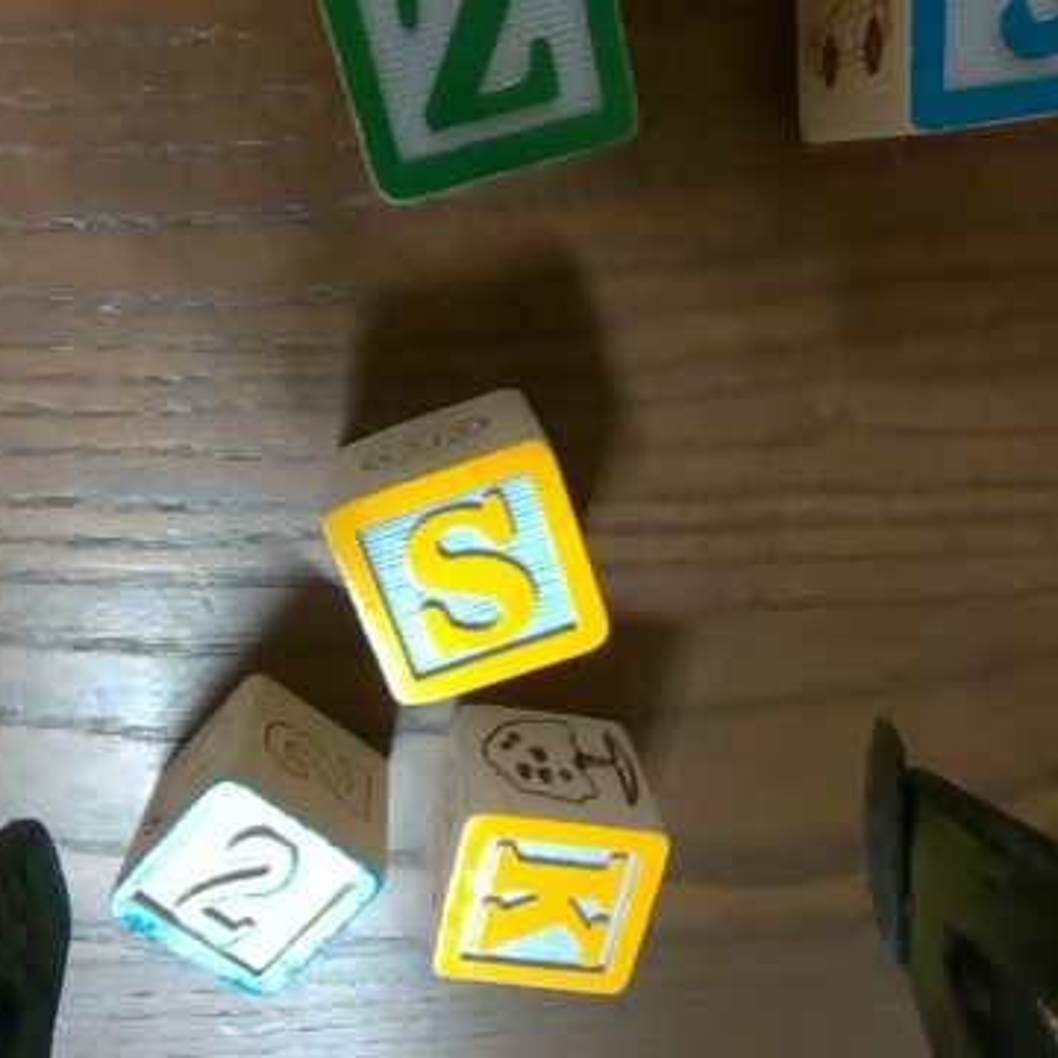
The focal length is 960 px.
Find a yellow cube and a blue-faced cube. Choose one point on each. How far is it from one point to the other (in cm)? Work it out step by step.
Yellow cube: at (454, 527), depth ≈ 11.8 cm
Blue-faced cube: at (915, 63), depth ≈ 10.3 cm
Difference across the image ≈ 7.1 cm
Depth difference = 11.8 − 10.3 = 1.5 cm
Distance = √(difference across the image² + depth difference²) = √(7.1² + 1.5²) = 7.3 cm
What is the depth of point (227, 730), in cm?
14.3
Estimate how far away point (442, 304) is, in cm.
13.9
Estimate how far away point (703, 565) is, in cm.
15.5
